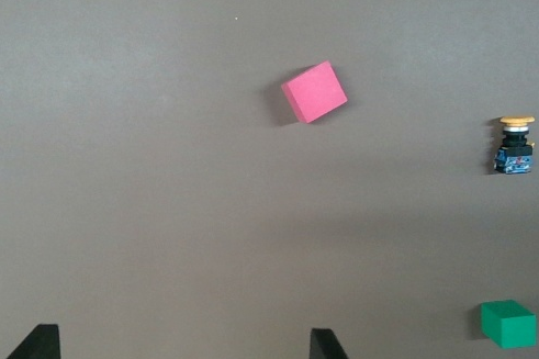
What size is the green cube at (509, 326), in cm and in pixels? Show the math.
Actual span ≈ 6.8 cm
Edge pixels: (507, 301), (511, 347)
Span in pixels = √((511 - 507)² + (347 - 301)²) = 46 px
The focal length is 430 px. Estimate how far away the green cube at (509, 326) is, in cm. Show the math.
Depth = focal length · actual span / span in pixels = 430 · 6.8 / 46 = 63.6 cm
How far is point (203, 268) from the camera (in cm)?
66.5
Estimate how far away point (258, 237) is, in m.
0.653
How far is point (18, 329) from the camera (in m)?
0.695
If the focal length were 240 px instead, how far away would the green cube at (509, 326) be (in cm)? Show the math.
Depth = focal length · actual span / span in pixels = 240 · 6.8 / 46 = 35.5 cm
